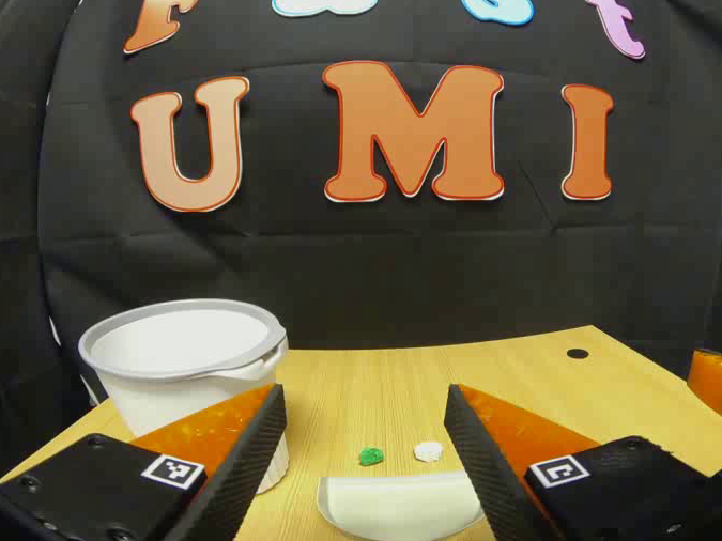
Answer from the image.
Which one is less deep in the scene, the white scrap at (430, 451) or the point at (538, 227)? The nearer one is the white scrap at (430, 451).
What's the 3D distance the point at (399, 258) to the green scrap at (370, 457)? Estimated: 428 millimetres.
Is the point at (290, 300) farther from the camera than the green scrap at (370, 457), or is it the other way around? The point at (290, 300) is the farther one.
